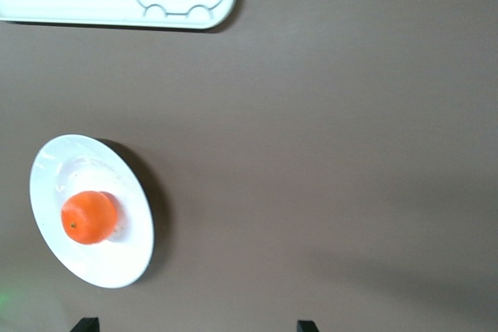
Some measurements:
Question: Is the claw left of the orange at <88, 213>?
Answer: no

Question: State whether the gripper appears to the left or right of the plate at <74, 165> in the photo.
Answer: right

